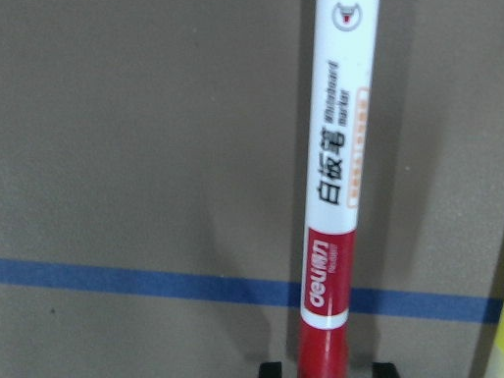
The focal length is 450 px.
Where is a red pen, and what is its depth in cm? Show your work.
Position in the image: (338, 152)
Endpoints: (309, 145), (364, 149)
Span in the image = sqrt((364 - 309)^2 + (149 - 145)^2) = 55 px
Physical span ≈ 1.5 cm
Depth = focal length * physical span / span in the image = 450 * 1.5 / 55 = 12.3 cm
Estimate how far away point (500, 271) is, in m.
0.145
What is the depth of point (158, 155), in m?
0.138
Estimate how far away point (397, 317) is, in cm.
15.3
